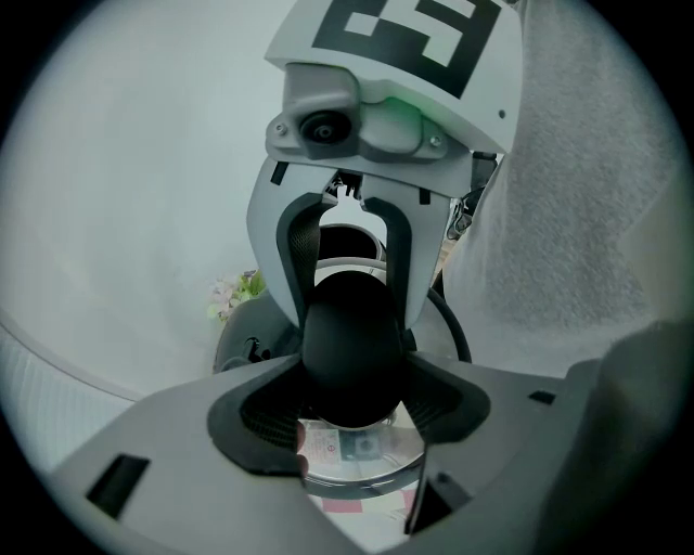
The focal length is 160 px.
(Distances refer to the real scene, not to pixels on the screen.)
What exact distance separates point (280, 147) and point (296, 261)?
73 mm

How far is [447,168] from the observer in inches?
3.18

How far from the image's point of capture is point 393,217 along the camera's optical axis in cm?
9.9

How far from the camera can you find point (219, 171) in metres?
0.38

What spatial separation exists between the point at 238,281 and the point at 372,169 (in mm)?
417

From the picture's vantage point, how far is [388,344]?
3.33 inches

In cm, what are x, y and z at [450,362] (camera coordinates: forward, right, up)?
(6.2, 4.7, -4.0)

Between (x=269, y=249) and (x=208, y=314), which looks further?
(x=208, y=314)

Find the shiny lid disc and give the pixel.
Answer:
(358, 461)

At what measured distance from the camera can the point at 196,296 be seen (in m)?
0.49

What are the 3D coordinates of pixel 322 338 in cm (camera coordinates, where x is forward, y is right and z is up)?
(8.7, -1.4, -3.6)

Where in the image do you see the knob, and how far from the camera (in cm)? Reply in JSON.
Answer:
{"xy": [349, 345], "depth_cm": 8.4}

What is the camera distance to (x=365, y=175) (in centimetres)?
9.0

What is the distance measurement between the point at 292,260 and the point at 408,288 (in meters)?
0.08

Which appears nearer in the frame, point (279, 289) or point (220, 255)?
point (279, 289)

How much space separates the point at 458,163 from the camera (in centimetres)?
7.8

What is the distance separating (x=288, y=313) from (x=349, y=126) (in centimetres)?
12.5

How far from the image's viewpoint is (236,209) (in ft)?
1.59

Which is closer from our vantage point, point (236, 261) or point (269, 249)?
point (269, 249)
